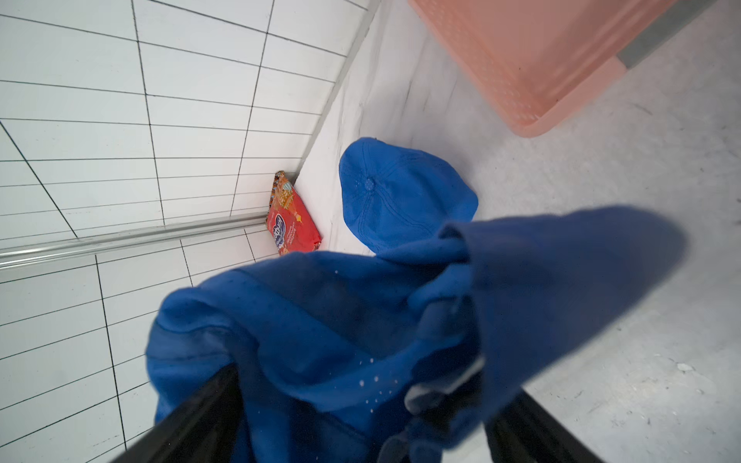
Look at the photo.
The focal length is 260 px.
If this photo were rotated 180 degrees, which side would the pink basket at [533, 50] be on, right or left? left
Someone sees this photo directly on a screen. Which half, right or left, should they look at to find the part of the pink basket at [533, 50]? right
